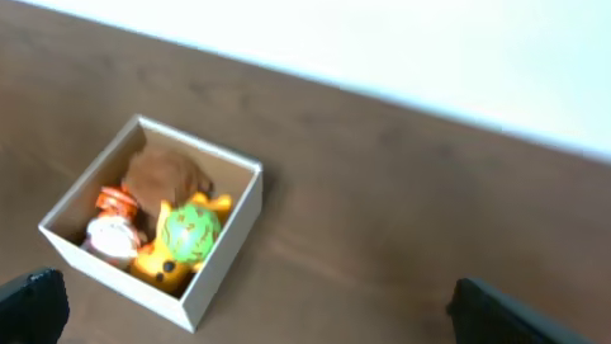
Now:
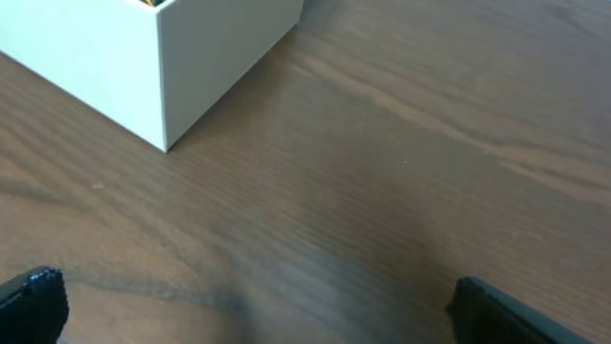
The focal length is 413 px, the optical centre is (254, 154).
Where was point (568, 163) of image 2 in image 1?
[432, 291]
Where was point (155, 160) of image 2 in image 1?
[189, 339]
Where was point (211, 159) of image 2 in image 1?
[218, 332]
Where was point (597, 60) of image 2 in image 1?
[466, 193]
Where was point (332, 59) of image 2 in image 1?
[285, 237]
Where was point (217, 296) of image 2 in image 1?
out of view
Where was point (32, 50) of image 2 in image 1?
[113, 285]
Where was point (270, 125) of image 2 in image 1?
[249, 300]
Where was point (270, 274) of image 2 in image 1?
out of view
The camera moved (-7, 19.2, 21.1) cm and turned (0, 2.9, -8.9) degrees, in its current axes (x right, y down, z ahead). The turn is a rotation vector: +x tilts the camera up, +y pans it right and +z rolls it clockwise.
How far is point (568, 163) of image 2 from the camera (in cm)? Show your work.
In image 1: (432, 291)
Lens distortion: small
Corrected for the turn = (432, 291) rotated by (0, -2.9, 8.9) degrees = (385, 312)
Shift in x = 385 - 568 = -183 px
Pixels from centre = 385 - 254 = 131 px
Depth = (focal length × move right - pixels from centre × move ahead) / shift = (413 × (-7) - 131 × 21.1) / (-183) = (-2891 - 2764.1) / (-183) = -5655.1 / (-183) = 30.9 cm
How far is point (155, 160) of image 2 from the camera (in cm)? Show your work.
In image 1: (189, 339)
Lens distortion: small
Corrected for the turn = (189, 339) rotated by (0, -2.9, 8.9) degrees = (139, 327)
Shift in y = 327 - 160 = 167 px
Pixels from centre = 327 - 154 = 173 px
Depth = (focal length × move down - pixels from centre × move ahead) / shift = (413 × 19.2 - 173 × 21.1) / 167 = (7929.6 - 3650.3) / 167 = 4279.3 / 167 = 25.6 cm
